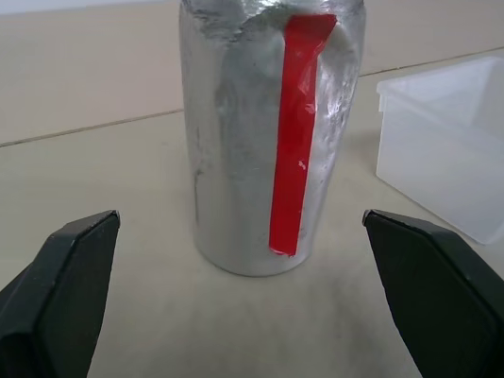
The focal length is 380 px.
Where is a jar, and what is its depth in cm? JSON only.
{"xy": [268, 136], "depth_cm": 10.8}
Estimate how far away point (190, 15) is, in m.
0.101
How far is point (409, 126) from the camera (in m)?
0.175
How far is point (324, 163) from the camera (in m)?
0.119
